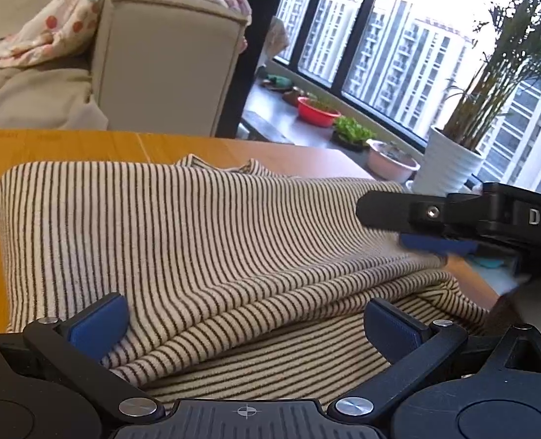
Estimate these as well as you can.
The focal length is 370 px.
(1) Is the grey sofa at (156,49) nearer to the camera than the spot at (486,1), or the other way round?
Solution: the grey sofa at (156,49)
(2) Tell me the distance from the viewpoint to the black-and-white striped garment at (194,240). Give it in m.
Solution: 0.169 meters
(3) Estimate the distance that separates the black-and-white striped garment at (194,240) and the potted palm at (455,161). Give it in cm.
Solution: 175.3 centimeters
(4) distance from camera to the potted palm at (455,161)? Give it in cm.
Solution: 161.9 centimeters
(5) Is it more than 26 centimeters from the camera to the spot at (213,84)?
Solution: yes
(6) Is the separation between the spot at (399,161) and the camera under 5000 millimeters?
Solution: yes
